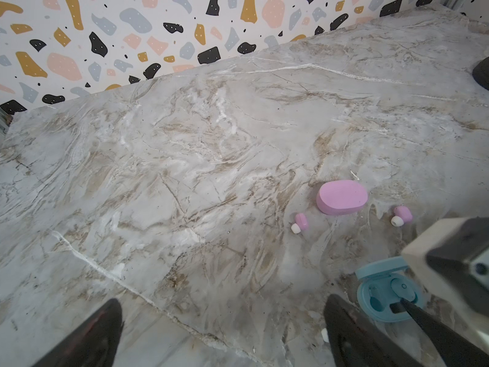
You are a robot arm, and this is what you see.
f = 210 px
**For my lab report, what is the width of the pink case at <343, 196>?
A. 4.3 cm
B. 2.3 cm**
A. 4.3 cm

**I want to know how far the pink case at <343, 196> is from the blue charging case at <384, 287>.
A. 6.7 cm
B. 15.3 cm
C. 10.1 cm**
C. 10.1 cm

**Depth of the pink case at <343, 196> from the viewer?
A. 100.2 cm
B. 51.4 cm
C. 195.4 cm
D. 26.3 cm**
D. 26.3 cm

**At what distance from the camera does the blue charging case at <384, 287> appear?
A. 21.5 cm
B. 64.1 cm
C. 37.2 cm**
A. 21.5 cm

